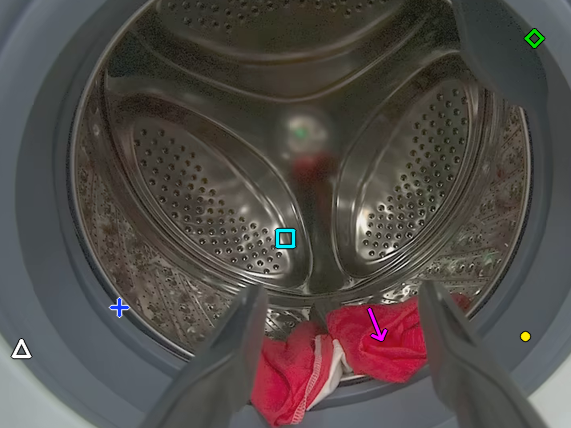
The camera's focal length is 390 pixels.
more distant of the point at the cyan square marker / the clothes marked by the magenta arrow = The point at the cyan square marker
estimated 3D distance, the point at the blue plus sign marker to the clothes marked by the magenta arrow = 19.5 cm
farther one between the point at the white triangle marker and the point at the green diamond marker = The point at the white triangle marker
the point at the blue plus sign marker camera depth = 29.2 cm
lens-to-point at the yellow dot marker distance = 22.2 cm
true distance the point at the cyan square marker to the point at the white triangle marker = 36.9 cm
